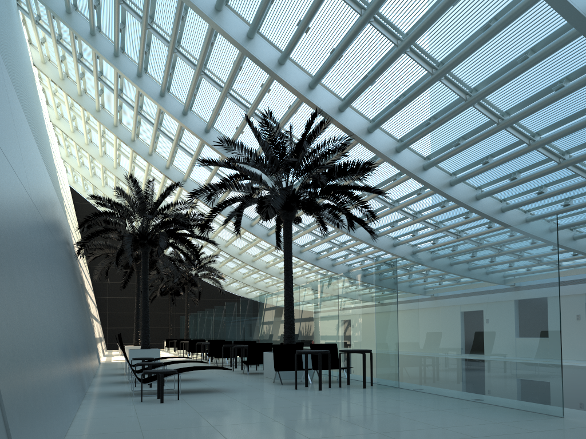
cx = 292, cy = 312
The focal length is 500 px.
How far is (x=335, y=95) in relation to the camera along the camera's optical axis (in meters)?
13.2

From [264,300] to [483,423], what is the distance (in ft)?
41.4

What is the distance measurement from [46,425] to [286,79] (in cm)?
1093

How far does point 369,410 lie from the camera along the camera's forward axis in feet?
23.6

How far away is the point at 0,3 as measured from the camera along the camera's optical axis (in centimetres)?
1050

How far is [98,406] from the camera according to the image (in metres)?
7.77

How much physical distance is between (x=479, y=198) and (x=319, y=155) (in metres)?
5.39

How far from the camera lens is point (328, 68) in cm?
1190

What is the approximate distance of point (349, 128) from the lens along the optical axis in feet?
43.3

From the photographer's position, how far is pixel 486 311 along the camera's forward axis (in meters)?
7.74

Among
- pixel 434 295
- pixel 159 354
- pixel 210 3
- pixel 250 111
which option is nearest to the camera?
pixel 434 295

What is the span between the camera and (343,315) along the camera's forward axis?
12.6m

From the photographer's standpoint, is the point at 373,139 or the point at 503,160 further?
the point at 373,139

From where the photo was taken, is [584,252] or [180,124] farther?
[180,124]

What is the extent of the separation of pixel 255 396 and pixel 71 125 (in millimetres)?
24316

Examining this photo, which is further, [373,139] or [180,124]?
[180,124]

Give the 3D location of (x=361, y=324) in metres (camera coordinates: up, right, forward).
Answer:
(-0.30, 1.60, 11.66)

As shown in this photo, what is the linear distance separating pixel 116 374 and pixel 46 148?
7956 millimetres

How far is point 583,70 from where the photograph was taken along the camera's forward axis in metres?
9.41

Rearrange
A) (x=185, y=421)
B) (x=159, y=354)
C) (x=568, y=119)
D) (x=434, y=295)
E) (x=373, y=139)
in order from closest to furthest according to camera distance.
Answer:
(x=185, y=421), (x=434, y=295), (x=568, y=119), (x=373, y=139), (x=159, y=354)

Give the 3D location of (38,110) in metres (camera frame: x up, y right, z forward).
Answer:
(6.78, -8.55, 16.76)

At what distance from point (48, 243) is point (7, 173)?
133 inches

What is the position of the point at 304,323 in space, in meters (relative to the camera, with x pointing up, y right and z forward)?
(-0.35, 0.34, 15.16)
